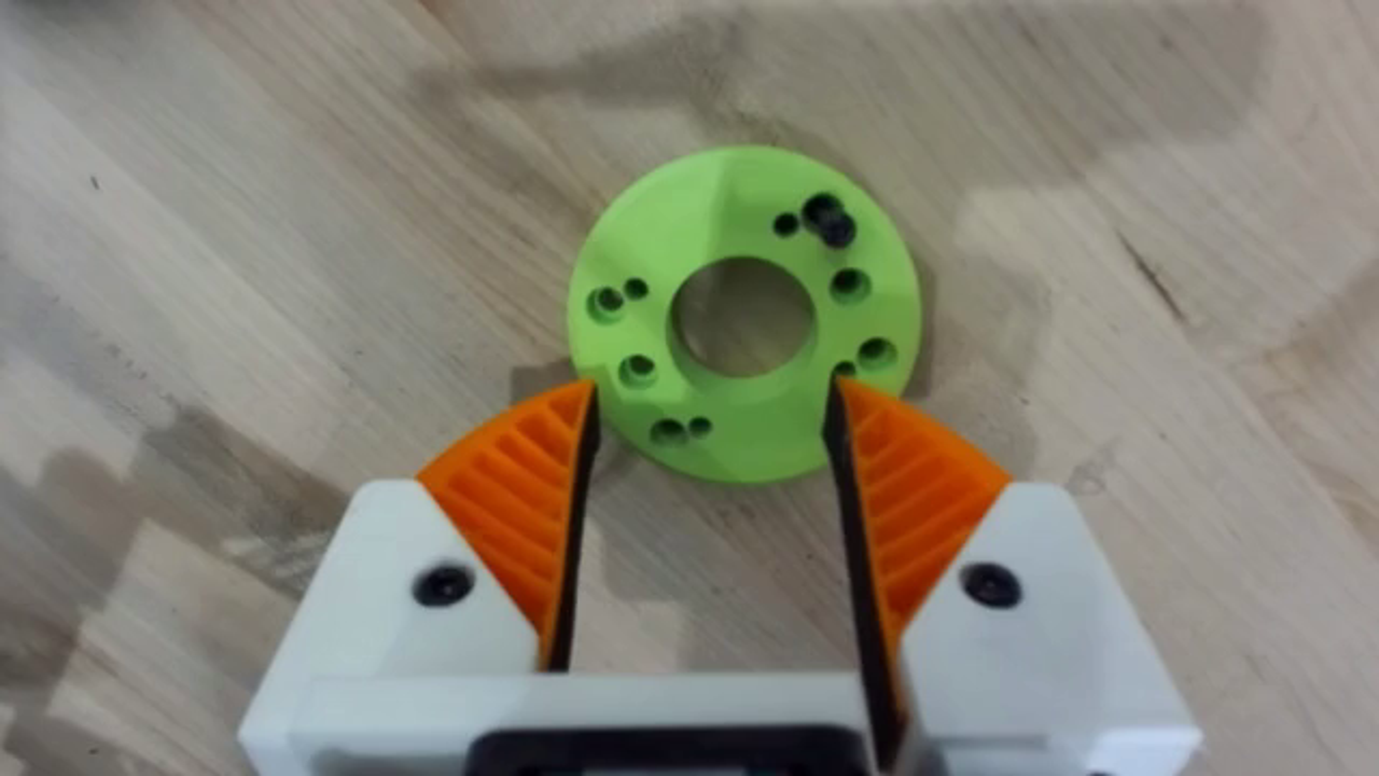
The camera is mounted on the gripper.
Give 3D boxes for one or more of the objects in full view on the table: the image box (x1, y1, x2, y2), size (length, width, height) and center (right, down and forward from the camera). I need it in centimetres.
1. green plastic ring: [567, 147, 922, 483]; [8.5, 8.2, 2.0]; [1.3, -2.0, 20.5] cm

